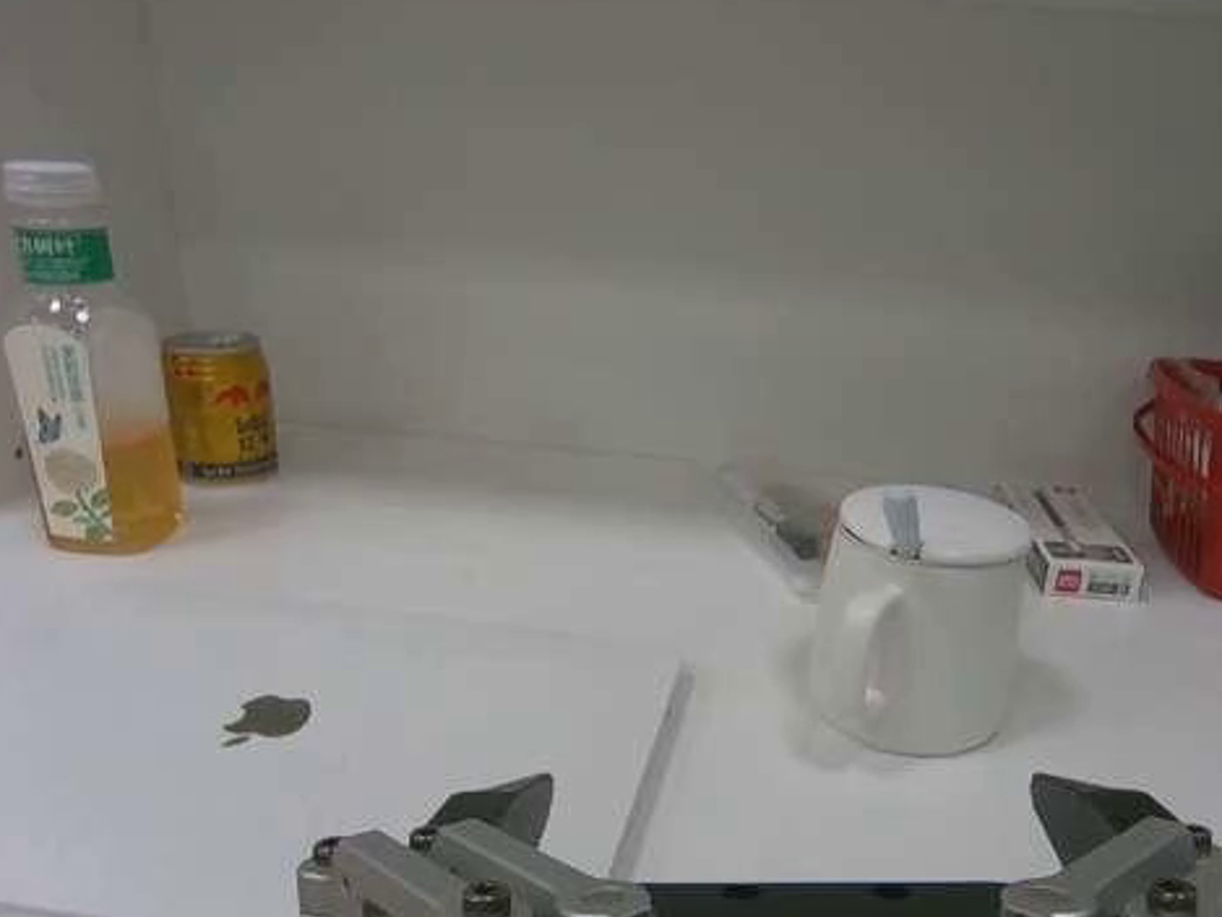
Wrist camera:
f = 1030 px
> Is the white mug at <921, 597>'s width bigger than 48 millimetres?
Yep.
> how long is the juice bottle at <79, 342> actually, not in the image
200 millimetres.
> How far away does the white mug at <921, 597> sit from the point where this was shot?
419 millimetres.
